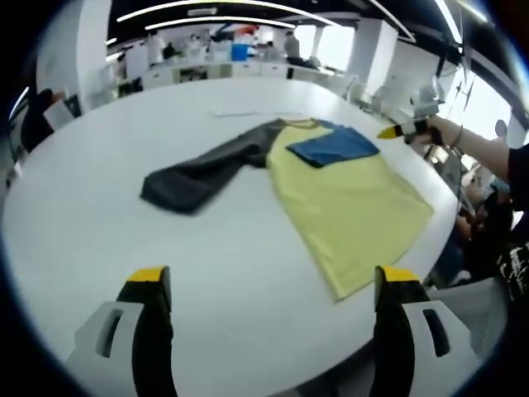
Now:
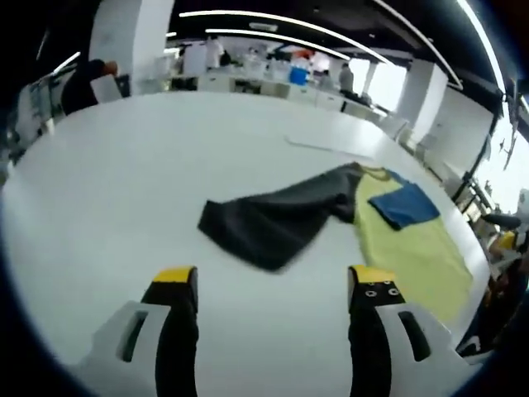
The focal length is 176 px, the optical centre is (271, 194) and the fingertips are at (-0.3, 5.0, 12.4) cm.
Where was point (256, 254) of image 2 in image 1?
[179, 204]
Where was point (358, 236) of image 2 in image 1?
[270, 178]
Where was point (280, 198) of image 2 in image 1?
[199, 160]
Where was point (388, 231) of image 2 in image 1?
[306, 170]
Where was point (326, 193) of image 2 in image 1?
[237, 148]
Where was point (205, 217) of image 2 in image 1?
[145, 188]
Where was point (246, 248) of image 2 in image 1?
[172, 203]
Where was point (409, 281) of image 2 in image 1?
[335, 212]
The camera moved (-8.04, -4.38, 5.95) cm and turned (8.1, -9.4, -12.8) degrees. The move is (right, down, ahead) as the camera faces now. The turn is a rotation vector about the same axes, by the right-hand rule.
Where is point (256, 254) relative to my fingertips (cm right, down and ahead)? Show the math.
Same point in image 1: (179, 204)
Lens distortion: too large to triangulate
Depth by eye ~ 18.0 cm
Right of the camera ~ -1.5 cm
Down from the camera ~ 6.5 cm
Offset = (right, down, depth) - fingertips = (-1.5, 6.5, 18.0) - (-0.3, 5.0, 12.4) = (-1.2, 1.5, 5.6) cm
Between the fingers? no
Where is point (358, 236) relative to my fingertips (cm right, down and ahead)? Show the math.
Same point in image 1: (270, 178)
Lens distortion: too large to triangulate
Depth by eye ~ 23.4 cm
Right of the camera ~ 13.0 cm
Down from the camera ~ 6.3 cm
Offset = (right, down, depth) - fingertips = (13.0, 6.3, 23.4) - (-0.3, 5.0, 12.4) = (13.3, 1.3, 11.0) cm
Between the fingers? no
